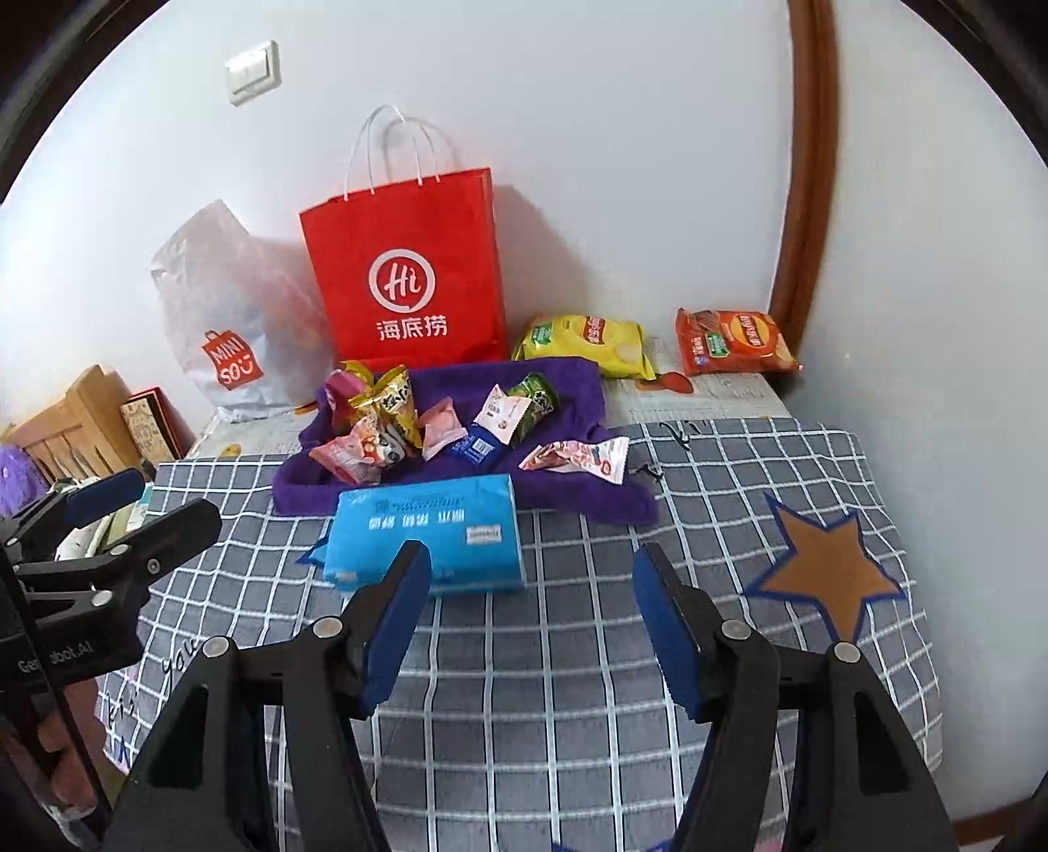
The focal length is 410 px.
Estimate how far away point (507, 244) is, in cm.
52.2
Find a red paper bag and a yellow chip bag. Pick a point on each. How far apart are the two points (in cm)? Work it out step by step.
Red paper bag: pixel (405, 258), depth ≈ 42.1 cm
Yellow chip bag: pixel (613, 344), depth ≈ 53.2 cm
Difference across the image ≈ 27.1 cm
Depth difference = 53.2 − 42.1 = 11.1 cm
Distance = √(difference across the image² + depth difference²) = √(27.1² + 11.1²) = 29.3 cm
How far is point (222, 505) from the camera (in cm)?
38.9
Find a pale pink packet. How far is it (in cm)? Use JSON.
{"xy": [442, 427], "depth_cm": 43.7}
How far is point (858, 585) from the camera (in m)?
0.268
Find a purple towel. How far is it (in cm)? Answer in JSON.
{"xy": [303, 489], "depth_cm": 35.9}
